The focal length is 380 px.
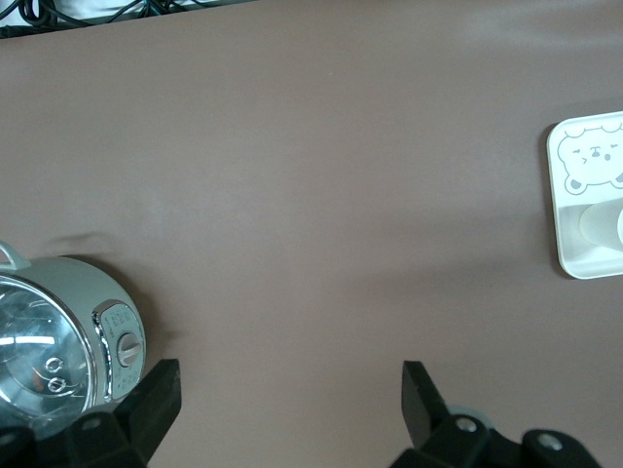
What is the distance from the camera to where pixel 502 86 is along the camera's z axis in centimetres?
52.0

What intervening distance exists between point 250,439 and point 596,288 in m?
0.543

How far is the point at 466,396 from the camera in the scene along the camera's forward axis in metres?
0.541

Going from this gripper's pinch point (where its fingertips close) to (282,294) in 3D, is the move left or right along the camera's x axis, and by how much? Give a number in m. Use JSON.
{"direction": "left", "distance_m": 0.035}

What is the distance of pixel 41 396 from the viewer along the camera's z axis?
502 millimetres

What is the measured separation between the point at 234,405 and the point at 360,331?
0.215 m

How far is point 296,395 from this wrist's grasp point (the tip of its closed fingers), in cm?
41.9

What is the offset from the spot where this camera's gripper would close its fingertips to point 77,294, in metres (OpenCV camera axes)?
(-0.268, 0.004, 0.275)

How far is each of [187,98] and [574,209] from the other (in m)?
0.565

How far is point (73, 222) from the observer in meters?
0.545

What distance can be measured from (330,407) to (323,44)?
0.516 m

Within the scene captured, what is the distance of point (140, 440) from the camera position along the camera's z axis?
11.9 cm

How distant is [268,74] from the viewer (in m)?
0.528

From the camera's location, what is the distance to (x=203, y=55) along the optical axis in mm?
529

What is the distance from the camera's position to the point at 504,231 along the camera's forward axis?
52.9 centimetres

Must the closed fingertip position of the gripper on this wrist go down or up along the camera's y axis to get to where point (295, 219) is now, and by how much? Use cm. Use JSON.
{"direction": "up", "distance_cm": 8.8}

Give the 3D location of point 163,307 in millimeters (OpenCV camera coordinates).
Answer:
(-221, 101, 548)

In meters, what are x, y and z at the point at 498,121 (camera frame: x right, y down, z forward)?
(0.257, -0.162, 0.522)

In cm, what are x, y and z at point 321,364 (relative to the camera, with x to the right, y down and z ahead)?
(1.0, 18.2, 54.5)

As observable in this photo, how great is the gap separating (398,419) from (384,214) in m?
0.298

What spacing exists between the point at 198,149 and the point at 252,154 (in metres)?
0.078

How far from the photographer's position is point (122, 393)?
462mm
